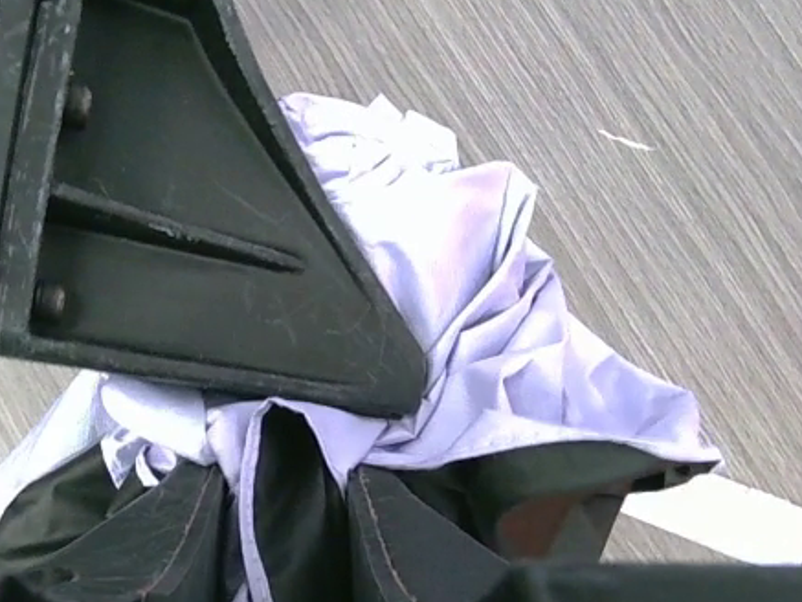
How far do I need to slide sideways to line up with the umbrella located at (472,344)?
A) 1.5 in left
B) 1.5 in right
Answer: B
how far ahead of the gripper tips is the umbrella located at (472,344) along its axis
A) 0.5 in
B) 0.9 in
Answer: A
